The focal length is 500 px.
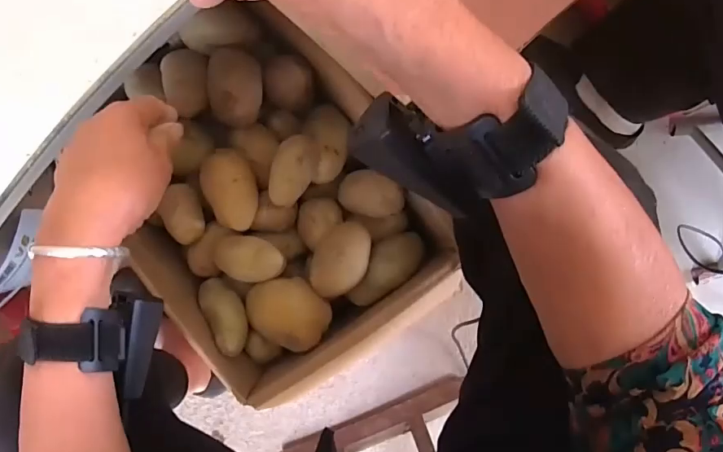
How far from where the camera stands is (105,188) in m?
0.249

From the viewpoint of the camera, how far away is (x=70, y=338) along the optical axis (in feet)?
0.733

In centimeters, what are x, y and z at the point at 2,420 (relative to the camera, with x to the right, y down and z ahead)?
(-23.7, 12.5, 25.0)

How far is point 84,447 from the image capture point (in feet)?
0.721

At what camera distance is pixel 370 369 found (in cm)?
72.0

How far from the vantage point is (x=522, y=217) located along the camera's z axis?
207 millimetres

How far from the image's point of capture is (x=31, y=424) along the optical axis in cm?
21.6

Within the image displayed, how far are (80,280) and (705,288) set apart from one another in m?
0.916

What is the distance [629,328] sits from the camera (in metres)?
0.199

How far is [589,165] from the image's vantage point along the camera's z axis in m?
0.189

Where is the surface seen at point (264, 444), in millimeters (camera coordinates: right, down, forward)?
(-144, 337, 710)

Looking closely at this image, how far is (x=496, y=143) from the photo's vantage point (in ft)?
0.608

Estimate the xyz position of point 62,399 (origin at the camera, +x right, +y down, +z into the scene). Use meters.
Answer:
(-0.156, 0.089, 0.216)
